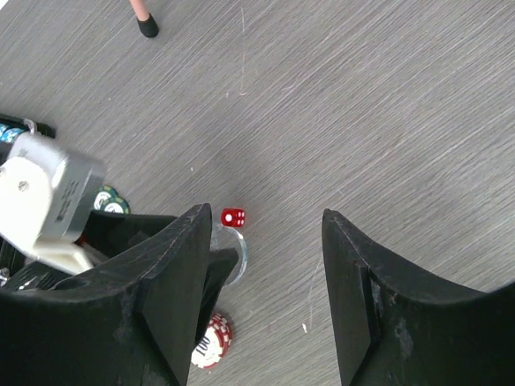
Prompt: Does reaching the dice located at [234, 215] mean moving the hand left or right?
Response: left

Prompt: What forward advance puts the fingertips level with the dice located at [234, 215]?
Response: 12.0 cm

